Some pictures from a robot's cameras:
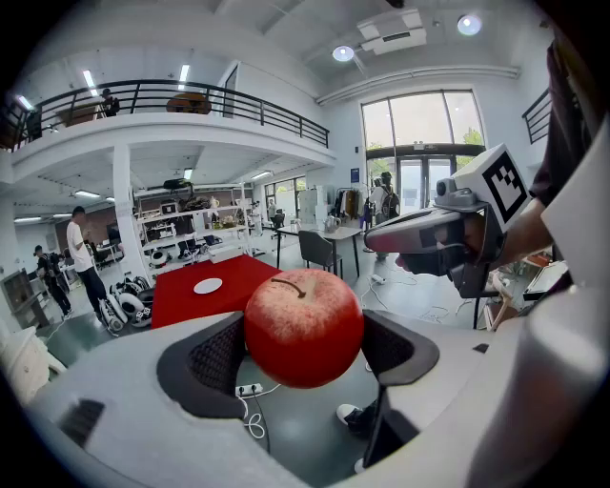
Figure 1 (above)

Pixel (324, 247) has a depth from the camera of 1.54 metres.
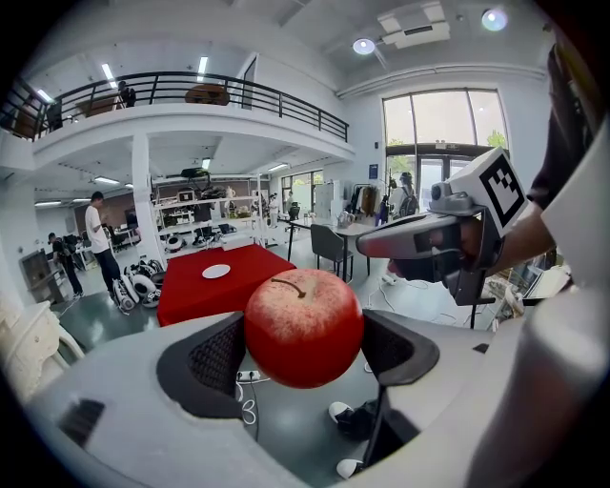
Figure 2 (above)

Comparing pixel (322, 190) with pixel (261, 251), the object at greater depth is pixel (322, 190).
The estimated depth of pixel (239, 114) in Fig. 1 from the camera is 2.26 metres.
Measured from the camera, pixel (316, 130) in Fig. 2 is 3.12 metres away.
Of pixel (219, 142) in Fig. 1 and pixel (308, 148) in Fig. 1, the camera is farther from pixel (308, 148) in Fig. 1.
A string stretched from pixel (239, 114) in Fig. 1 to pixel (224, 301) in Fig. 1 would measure 3.52 metres.
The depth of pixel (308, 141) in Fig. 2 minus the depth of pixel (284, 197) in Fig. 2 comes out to -3.01 metres.
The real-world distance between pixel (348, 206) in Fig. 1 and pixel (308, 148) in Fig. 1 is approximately 1.80 metres.
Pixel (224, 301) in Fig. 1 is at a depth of 0.57 metres.
